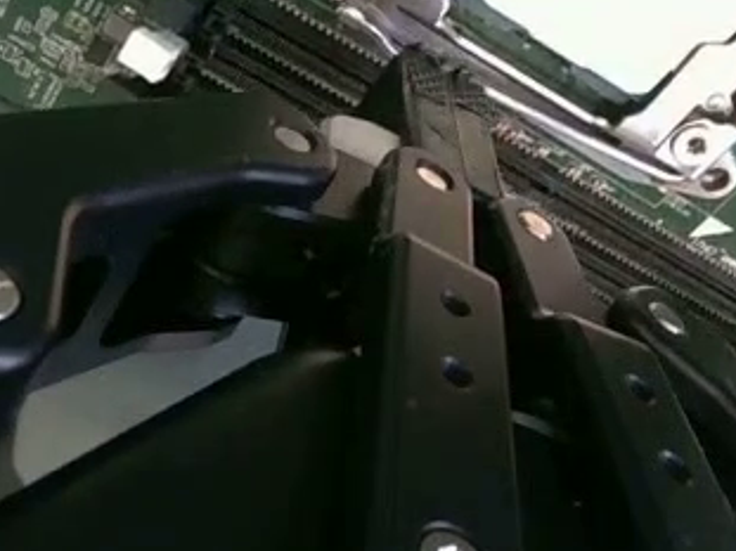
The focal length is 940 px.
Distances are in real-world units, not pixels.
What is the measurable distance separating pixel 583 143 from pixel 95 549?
0.135 metres

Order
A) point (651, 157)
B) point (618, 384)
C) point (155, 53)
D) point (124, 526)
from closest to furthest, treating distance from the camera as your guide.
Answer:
1. point (124, 526)
2. point (618, 384)
3. point (155, 53)
4. point (651, 157)

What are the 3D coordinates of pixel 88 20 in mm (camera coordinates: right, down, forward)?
(-51, -47, 166)

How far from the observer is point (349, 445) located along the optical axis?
7.9cm

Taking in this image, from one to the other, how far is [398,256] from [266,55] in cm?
8.2

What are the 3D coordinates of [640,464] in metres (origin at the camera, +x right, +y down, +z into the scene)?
(0.024, 0.016, 0.084)

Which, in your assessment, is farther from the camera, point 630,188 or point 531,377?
point 630,188

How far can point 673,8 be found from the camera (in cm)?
15.5

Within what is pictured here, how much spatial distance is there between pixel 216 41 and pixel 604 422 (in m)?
0.097

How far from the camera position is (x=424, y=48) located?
163mm

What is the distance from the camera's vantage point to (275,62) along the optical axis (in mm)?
167

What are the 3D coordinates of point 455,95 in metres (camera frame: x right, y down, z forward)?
(0.014, -0.030, 0.152)

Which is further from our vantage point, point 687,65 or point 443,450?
point 687,65

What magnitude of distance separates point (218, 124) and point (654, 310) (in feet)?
0.192

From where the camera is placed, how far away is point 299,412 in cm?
8.2

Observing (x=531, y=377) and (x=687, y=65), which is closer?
(x=531, y=377)

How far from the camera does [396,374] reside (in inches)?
3.18

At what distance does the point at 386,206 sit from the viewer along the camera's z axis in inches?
4.29

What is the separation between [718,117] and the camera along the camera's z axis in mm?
172

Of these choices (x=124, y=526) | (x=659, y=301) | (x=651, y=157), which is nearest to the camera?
(x=124, y=526)

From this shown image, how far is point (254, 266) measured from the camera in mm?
109

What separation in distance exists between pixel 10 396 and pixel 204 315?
41 mm

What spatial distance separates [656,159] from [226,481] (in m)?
0.131
